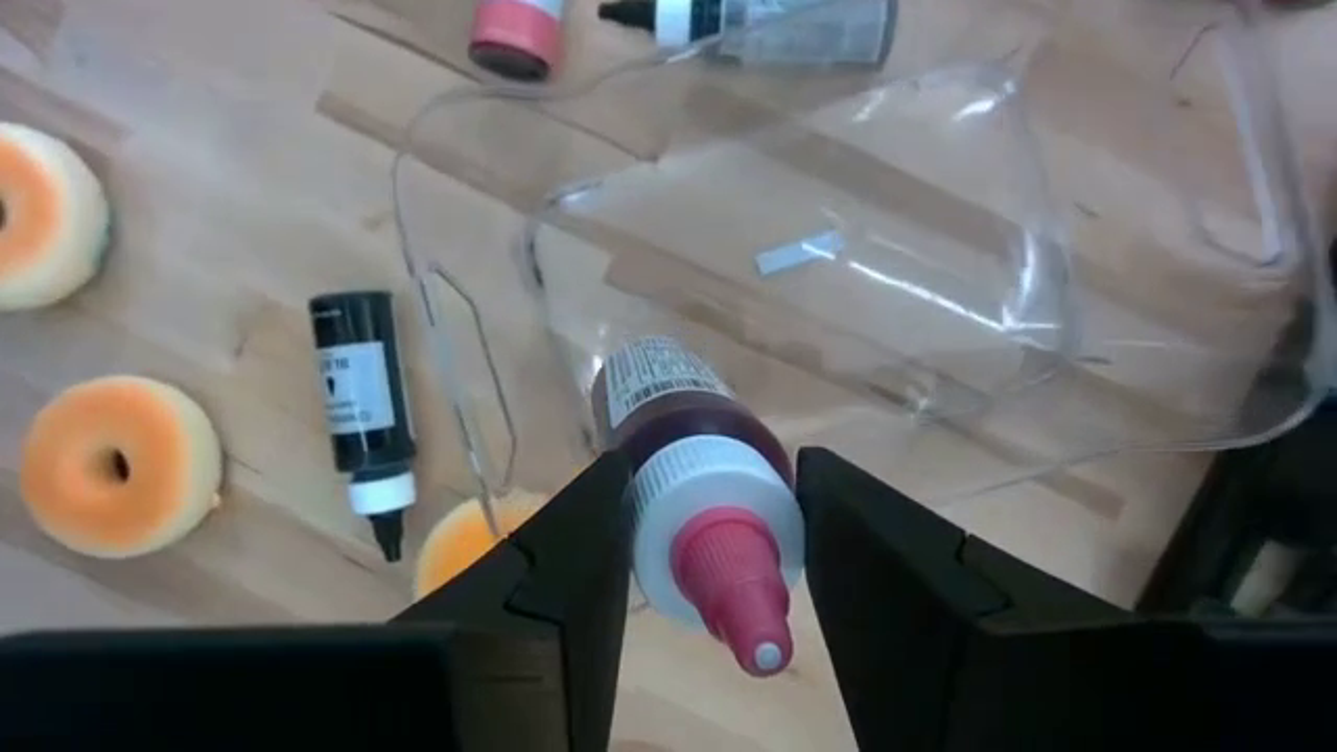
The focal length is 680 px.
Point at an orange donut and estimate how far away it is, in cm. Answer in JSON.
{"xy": [122, 452], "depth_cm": 30.0}
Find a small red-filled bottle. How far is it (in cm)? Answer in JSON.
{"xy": [717, 544], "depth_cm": 9.8}
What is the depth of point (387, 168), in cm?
31.2
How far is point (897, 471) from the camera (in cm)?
30.9
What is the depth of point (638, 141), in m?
0.305
